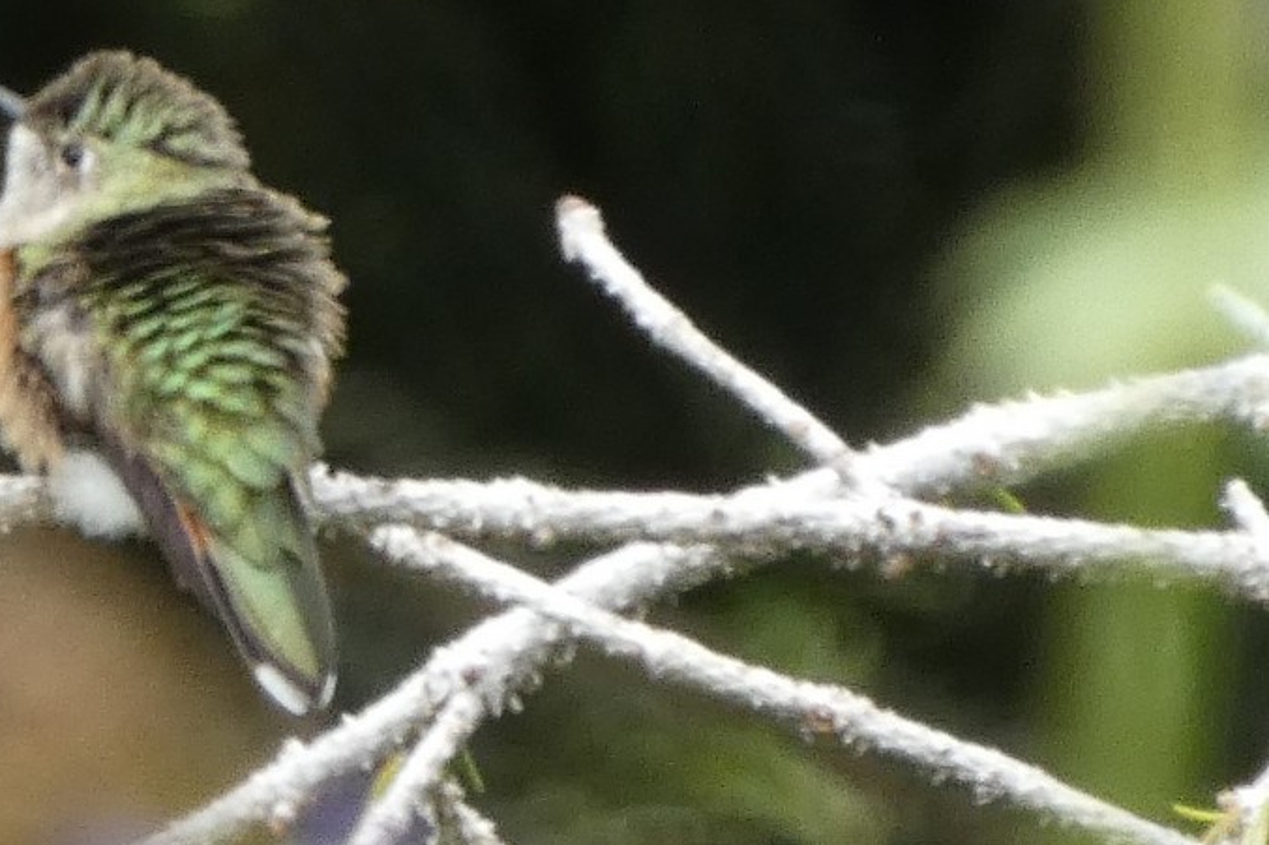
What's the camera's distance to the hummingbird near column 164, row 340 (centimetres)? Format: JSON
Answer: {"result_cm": 52.7}
